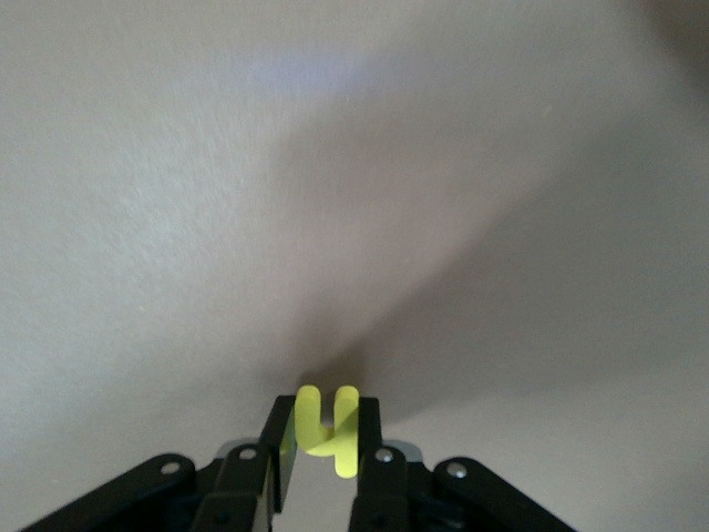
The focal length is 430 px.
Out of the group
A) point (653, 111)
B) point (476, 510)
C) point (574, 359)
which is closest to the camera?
point (476, 510)

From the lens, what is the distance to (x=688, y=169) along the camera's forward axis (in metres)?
0.142

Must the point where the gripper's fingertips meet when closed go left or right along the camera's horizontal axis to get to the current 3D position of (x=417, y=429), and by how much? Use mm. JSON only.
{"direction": "right", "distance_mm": 35}

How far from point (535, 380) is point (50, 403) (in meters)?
0.192

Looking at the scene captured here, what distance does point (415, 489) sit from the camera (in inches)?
4.32

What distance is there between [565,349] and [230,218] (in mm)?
132

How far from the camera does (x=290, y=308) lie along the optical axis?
158 mm

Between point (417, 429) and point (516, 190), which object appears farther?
point (417, 429)

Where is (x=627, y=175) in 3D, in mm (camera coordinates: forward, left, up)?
(143, -91, 31)

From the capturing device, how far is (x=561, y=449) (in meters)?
0.170

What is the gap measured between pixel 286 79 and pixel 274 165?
0.028 metres

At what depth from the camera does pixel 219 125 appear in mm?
143

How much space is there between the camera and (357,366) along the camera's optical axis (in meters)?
0.163

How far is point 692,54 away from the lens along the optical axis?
0.439ft

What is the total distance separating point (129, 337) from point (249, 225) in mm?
66

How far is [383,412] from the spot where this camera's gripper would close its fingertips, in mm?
22

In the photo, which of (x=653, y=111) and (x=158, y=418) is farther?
(x=158, y=418)

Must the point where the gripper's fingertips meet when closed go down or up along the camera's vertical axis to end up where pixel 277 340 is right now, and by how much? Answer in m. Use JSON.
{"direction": "up", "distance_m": 0.032}

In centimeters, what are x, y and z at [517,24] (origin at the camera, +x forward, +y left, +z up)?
(13.3, -5.0, 7.6)

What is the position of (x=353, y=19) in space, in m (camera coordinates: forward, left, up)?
(0.134, 0.001, 0.078)

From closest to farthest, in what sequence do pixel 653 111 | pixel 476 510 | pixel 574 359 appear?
pixel 476 510 < pixel 653 111 < pixel 574 359

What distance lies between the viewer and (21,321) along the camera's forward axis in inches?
6.40

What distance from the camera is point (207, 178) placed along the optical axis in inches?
5.80

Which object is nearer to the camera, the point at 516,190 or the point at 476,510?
the point at 476,510

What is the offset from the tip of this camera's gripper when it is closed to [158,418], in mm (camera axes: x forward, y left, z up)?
(8, 69, -1)

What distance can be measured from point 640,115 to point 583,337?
78mm
